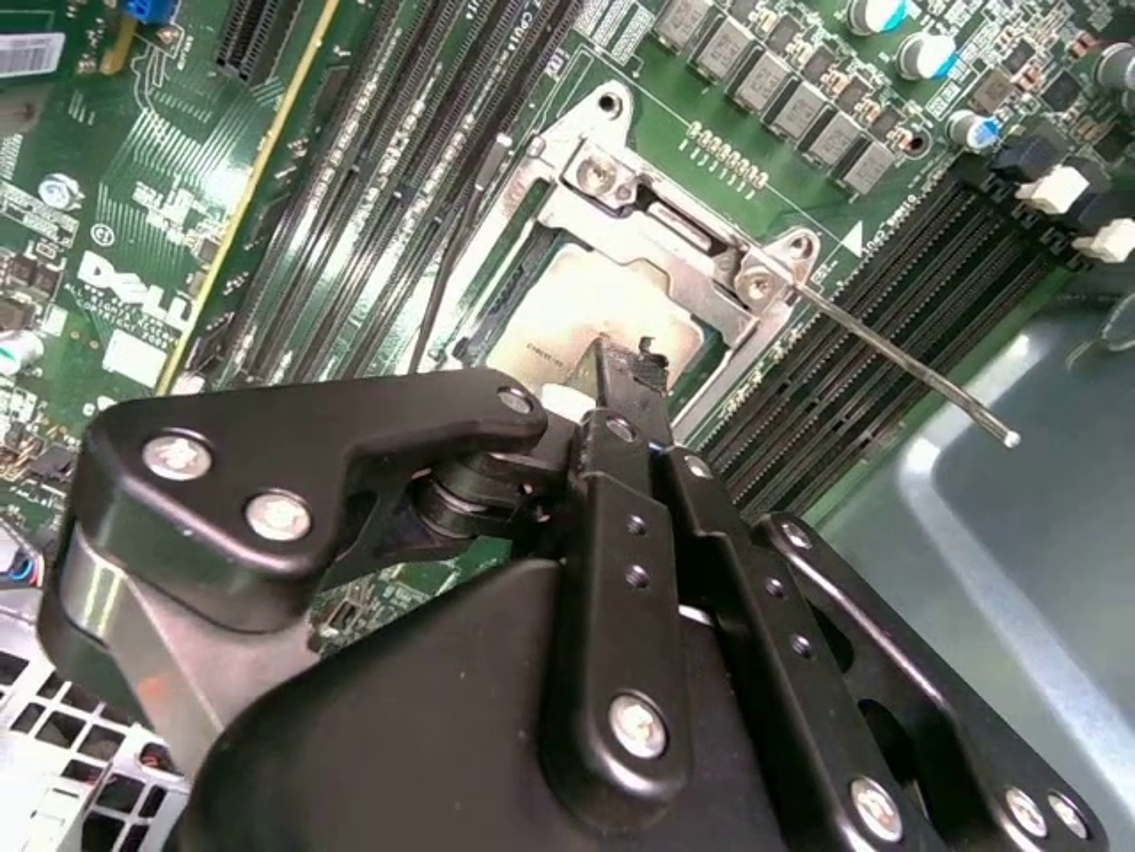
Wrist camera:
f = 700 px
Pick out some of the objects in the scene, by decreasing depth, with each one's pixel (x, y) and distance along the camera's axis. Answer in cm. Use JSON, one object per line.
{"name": "black RAM slot", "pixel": [963, 260], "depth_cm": 16.7}
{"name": "green circuit motherboard", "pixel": [197, 196], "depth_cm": 15.8}
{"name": "white plastic connector", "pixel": [1114, 244], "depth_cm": 14.9}
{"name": "silver cylindrical capacitor", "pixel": [970, 130], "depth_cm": 14.7}
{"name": "white plastic connector", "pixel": [1063, 185], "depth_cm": 14.3}
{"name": "silver cylindrical capacitor", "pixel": [924, 55], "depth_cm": 13.9}
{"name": "black RAM slot", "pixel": [254, 32], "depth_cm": 13.3}

